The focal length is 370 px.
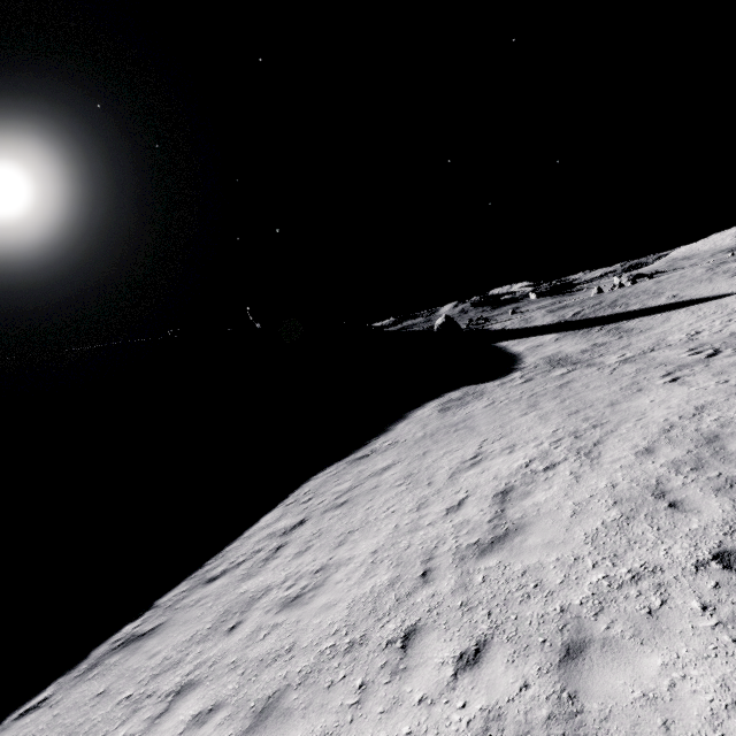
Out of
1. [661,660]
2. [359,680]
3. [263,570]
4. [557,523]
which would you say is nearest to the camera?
[661,660]

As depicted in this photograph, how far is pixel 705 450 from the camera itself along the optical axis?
7.01 meters

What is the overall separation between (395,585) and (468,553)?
4.79 ft

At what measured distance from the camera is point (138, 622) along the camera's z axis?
29.7ft

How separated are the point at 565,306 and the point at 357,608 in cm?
4994

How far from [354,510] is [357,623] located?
474 cm

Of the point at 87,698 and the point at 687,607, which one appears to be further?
the point at 87,698

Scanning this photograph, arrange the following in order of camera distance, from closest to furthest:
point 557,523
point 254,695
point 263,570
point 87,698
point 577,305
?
point 254,695
point 557,523
point 87,698
point 263,570
point 577,305

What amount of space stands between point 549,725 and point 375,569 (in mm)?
4259

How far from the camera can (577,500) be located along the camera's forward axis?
22.7ft

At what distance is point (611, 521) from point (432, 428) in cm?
1028

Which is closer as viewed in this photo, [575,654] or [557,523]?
[575,654]

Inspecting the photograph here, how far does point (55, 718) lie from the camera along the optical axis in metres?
6.81

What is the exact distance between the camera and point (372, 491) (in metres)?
11.7

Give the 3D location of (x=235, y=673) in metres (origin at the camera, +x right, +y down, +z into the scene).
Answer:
(-2.21, 5.08, 6.12)

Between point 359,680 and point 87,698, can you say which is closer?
point 359,680

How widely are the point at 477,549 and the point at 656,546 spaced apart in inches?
107

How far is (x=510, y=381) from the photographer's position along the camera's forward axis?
2152 centimetres

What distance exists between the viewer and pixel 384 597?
6.46 meters

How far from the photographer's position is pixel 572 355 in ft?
78.6

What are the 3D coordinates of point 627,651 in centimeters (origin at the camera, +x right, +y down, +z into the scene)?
(274, 300, 389)

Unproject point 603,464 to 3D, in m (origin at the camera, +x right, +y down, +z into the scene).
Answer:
(5.03, 2.05, 7.87)

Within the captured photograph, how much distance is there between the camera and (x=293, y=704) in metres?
5.03
